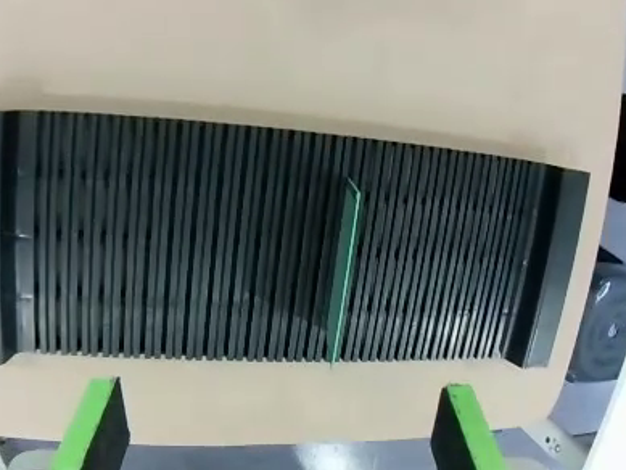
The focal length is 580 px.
Operator: does the camera sit more than 7.5 inches from the long black ribbed rack at x=156, y=235
(yes/no)
Robot: yes
Operator: whats closer to the camera pixel x=473, y=313 or pixel x=78, y=305
Reply in plain English.
Robot: Going with pixel x=78, y=305.
Operator: What's the camera depth reading for pixel x=575, y=174, in inches? Reply in plain English.
Robot: About 17.7 inches.
Operator: Let me know whether pixel x=404, y=23 is farther from the camera than 7 inches. (yes/no)
Robot: yes
